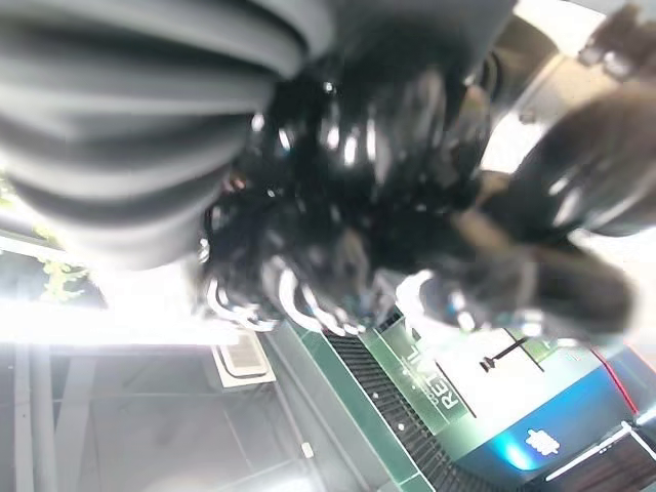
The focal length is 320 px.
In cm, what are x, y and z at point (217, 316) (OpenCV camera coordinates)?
(-4.0, 2.1, 13.2)

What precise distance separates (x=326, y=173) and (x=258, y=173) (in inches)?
0.87

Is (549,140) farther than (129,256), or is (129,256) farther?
(129,256)

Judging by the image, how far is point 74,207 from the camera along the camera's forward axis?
0.237 ft

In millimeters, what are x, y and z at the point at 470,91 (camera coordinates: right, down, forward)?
(38, -42, 79)

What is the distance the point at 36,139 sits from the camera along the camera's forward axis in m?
0.059

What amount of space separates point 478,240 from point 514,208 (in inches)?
0.42

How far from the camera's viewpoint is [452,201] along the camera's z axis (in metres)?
0.083

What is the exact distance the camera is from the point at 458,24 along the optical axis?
70mm

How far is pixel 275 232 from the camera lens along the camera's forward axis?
0.094m

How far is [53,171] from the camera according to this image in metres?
0.064

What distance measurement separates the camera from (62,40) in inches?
1.86

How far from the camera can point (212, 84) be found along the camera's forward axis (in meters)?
0.063

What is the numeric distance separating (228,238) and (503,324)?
0.085m

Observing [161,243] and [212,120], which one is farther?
[161,243]

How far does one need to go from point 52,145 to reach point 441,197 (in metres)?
0.085

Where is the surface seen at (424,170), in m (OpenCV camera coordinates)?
(0.027, -0.023, 0.081)

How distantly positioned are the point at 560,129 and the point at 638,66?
0.623 feet

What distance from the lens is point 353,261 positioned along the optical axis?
87 millimetres
